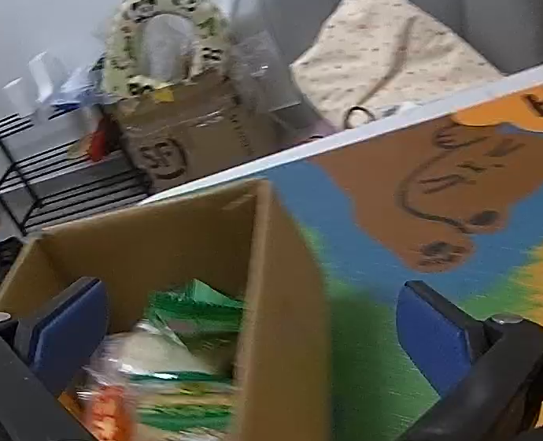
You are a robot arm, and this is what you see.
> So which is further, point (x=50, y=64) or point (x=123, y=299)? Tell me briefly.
Of point (x=50, y=64) and point (x=123, y=299), the more distant from the viewpoint is point (x=50, y=64).
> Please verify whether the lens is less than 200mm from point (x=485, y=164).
No
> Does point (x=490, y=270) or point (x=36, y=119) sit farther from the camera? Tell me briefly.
Depth comparison of point (x=490, y=270) and point (x=36, y=119): the farther is point (x=36, y=119).
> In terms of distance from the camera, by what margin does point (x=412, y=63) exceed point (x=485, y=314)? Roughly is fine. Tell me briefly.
The depth gap between point (x=485, y=314) and the farther point (x=412, y=63) is 633mm.
